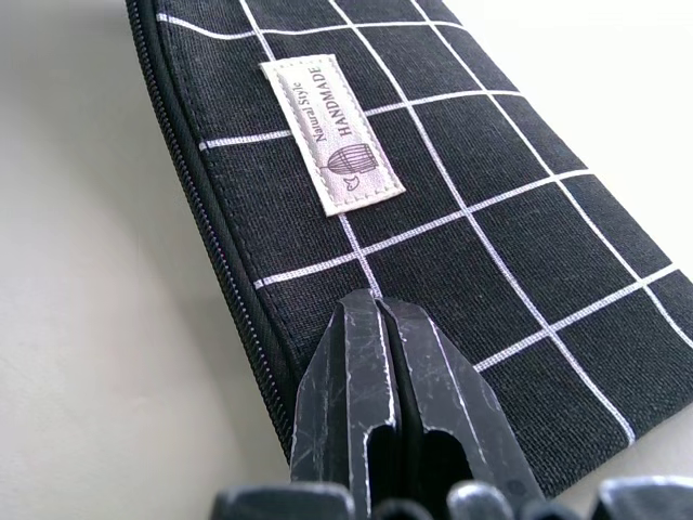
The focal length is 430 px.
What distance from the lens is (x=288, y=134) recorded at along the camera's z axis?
118 mm

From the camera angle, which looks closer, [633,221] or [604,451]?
[604,451]

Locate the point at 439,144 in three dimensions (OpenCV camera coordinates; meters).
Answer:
(0.030, -0.035, 0.131)

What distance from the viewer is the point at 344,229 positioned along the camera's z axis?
0.110 m

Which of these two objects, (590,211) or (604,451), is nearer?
(604,451)

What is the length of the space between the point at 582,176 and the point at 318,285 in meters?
0.098

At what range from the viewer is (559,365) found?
0.340 feet

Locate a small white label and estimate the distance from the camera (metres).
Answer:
(331, 134), 0.122 metres

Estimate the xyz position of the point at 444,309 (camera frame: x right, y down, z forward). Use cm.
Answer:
(2.5, 1.2, 10.5)

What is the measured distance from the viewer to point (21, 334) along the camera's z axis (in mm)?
99

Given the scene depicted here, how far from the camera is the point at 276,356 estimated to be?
0.092 m

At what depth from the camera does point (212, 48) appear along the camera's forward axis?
123mm

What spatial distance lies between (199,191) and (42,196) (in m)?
0.046

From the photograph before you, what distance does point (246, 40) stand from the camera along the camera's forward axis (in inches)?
5.08

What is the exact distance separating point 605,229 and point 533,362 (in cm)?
5.6

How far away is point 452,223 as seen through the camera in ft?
0.389

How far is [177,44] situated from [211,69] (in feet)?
0.038
